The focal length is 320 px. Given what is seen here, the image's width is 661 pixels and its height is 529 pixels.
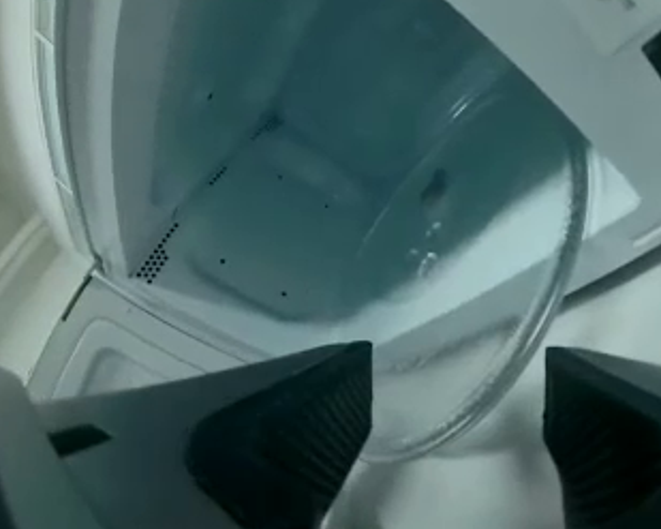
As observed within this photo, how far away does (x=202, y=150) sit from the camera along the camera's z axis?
0.308m

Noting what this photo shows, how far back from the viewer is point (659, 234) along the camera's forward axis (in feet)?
0.258

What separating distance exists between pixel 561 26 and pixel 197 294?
29.5cm

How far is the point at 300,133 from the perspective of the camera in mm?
400

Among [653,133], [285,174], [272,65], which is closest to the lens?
[653,133]

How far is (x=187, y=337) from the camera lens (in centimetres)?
27.5

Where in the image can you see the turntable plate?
(473, 266)

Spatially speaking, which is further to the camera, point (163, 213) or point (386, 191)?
point (386, 191)

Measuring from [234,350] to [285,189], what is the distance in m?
0.186

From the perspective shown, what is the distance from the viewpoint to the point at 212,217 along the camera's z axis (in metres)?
0.327

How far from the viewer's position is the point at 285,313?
318 millimetres

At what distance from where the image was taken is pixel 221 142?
13.18 inches

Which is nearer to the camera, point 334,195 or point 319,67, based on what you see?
point 319,67

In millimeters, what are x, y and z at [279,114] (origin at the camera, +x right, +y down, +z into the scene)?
(-73, -180, 394)

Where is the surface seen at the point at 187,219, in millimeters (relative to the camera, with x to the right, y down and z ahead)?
(-131, -36, 308)

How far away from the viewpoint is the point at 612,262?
10.1cm

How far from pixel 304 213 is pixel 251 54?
178mm

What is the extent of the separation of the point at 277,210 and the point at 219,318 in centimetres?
13.7
